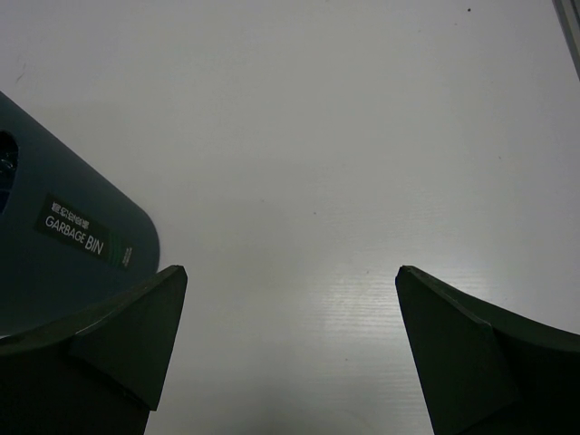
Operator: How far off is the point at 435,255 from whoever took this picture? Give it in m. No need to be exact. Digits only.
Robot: 0.36
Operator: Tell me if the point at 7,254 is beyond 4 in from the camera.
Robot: Yep
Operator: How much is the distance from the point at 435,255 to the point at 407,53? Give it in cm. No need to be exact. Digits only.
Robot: 26
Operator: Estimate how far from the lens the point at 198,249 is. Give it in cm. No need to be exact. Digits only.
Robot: 39
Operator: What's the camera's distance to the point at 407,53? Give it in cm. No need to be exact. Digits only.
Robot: 44
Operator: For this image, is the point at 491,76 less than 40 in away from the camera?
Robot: Yep
